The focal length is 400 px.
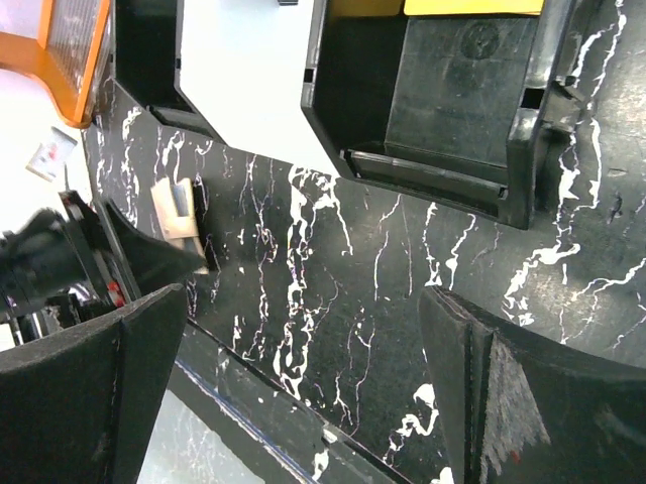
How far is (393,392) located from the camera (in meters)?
0.30

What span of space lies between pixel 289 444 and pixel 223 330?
0.14 meters

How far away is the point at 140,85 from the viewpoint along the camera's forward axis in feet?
1.21

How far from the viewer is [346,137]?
23.8cm

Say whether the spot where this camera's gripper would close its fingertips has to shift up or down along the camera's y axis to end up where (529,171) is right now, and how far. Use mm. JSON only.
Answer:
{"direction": "up", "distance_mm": 46}

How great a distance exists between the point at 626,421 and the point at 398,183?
18.6cm

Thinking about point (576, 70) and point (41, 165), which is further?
point (41, 165)

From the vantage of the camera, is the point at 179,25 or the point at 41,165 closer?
the point at 179,25

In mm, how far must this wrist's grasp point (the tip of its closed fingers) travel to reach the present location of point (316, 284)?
186

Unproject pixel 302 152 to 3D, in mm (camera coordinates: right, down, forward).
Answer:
(-15, -63, 269)

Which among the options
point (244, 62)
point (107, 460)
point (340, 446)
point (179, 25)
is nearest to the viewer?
point (107, 460)

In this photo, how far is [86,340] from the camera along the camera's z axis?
0.285ft

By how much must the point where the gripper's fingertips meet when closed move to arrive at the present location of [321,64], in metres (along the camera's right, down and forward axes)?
(0.007, -0.111, 0.056)

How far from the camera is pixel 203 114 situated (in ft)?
0.99

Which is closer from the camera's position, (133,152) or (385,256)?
(385,256)

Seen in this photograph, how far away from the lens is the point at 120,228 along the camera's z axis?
33.2cm

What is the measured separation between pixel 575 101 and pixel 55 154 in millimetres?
364

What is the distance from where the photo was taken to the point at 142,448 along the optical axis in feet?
0.36

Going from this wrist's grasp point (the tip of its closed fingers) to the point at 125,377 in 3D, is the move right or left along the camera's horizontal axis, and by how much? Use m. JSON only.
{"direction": "left", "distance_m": 0.041}

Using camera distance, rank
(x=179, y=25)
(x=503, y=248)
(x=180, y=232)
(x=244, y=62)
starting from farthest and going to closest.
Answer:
(x=180, y=232), (x=244, y=62), (x=179, y=25), (x=503, y=248)

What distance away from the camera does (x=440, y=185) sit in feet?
0.69

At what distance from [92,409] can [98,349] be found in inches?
0.49

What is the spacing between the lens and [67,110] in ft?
1.86

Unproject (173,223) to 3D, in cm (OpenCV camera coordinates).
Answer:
(-16.5, -2.5, 43.5)

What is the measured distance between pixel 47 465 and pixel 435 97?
24.6 centimetres

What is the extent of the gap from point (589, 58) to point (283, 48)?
217 millimetres

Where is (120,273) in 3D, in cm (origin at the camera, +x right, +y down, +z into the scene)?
(-16.9, 2.3, 32.8)
